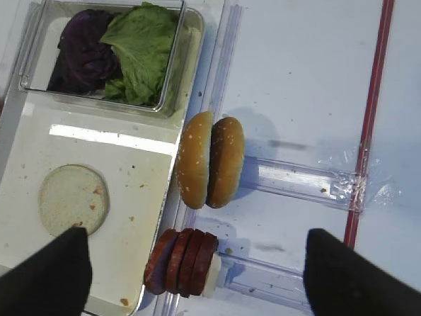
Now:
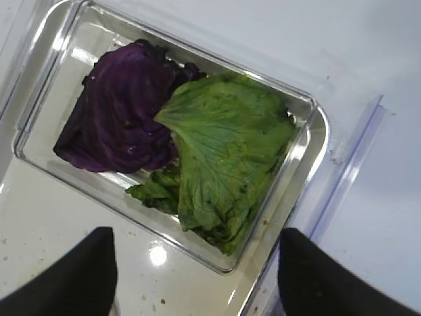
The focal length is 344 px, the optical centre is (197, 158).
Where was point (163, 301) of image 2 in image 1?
[133, 166]
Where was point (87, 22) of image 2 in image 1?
[56, 17]
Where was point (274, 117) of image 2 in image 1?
[171, 24]
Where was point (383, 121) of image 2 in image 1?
[241, 14]
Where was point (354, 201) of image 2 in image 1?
[236, 64]
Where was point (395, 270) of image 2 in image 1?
[271, 95]
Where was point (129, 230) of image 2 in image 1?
[103, 130]
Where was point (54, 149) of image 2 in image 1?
[46, 91]
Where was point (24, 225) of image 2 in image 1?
[35, 151]
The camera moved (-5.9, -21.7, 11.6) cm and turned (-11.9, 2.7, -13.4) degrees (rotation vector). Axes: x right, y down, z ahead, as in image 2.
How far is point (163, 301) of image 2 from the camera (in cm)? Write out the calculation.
Match in image 1: (133, 166)
Lens distortion: small
With the camera's turn undone = (133, 166) rotated by (11.9, -2.7, 13.4) degrees = (123, 77)
Parallax in y = 77 − 301 = -224 px
Pixels from centre = 77 − 158 = -81 px
Depth = (focal length × move down − pixels from centre × move ahead) / parallax = (344 × (-21.7) − (-81) × 11.6) / (-224) = (-7464.8 − (-939.6)) / (-224) = -6525.2 / (-224) = 29.1 cm
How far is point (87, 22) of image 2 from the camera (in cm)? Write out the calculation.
Match in image 1: (56, 17)
Lens distortion: small
With the camera's turn undone = (56, 17) rotated by (11.9, -2.7, 13.4) degrees = (68, -117)
Parallax in y = -117 − 22 = -139 px
Pixels from centre = -117 − 158 = -275 px
Depth = (focal length × move down − pixels from centre × move ahead) / parallax = (344 × (-21.7) − (-275) × 11.6) / (-139) = (-7464.8 − (-3190)) / (-139) = -4274.8 / (-139) = 30.8 cm
